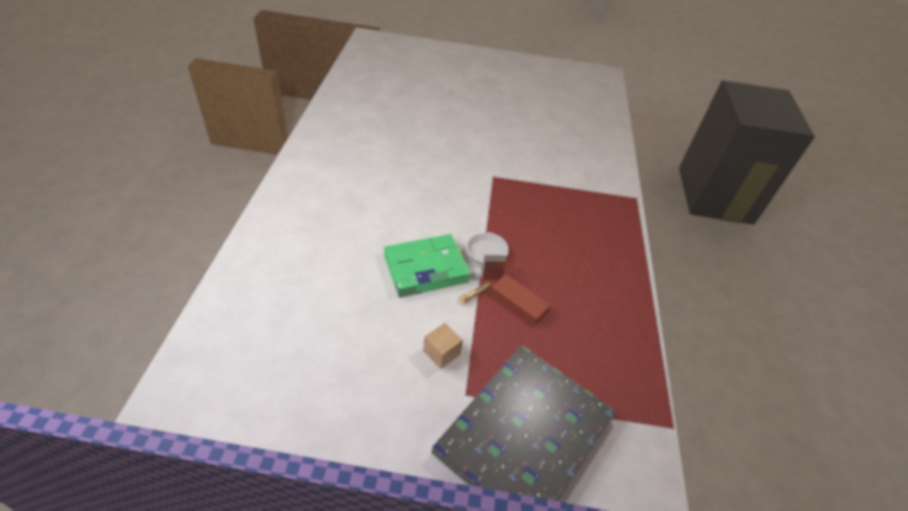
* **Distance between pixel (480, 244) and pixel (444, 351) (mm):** 316 millimeters
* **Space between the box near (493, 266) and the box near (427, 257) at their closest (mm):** 26 millimeters
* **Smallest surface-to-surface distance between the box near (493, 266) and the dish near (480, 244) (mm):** 13 millimeters
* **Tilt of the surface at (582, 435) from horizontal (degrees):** 0 deg
